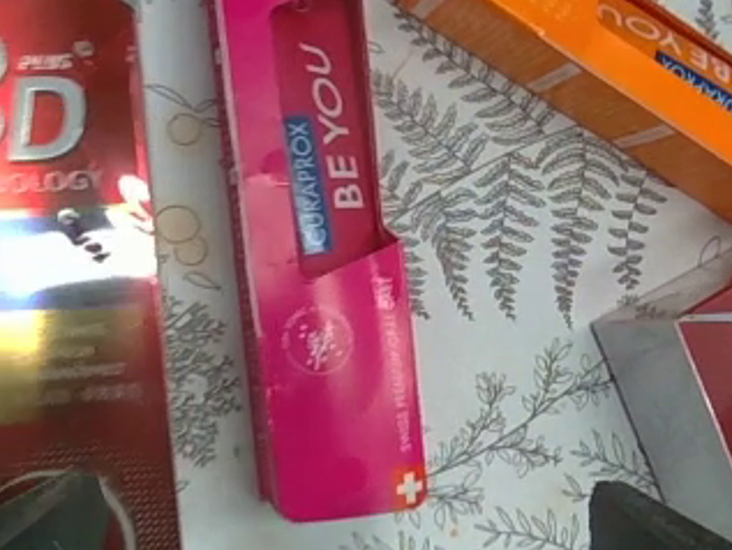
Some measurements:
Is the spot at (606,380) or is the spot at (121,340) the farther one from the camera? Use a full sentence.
Comparing the spot at (606,380) with the spot at (121,340), the object at greater depth is the spot at (606,380).
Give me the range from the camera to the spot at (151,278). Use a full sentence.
The camera is separated from the spot at (151,278) by 19.3 centimetres.
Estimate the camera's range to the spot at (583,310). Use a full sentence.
The estimated depth of the spot at (583,310) from the camera is 26.3 centimetres.
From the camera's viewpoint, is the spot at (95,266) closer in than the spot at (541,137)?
Yep
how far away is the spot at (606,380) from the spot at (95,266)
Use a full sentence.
Taking depth into account, the spot at (95,266) and the spot at (606,380) are 15.0 centimetres apart.
